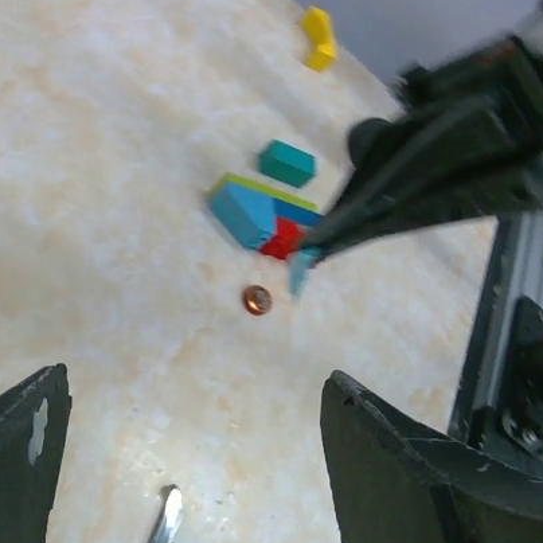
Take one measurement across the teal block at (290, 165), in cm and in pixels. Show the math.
Actual size: about 5.5 cm
Edges: (261, 153), (313, 175)
Apparent size = sqrt((313 - 261)^2 + (175 - 153)^2) = 56 px
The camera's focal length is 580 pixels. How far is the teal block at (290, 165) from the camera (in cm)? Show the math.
Depth = focal length * actual size / apparent size = 580 * 5.5 / 56 = 57.0 cm
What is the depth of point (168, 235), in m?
0.48
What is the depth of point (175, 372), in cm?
43.6
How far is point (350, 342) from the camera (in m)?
0.53
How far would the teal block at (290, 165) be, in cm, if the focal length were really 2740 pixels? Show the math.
Depth = focal length * actual size / apparent size = 2740 * 5.5 / 56 = 269.1 cm
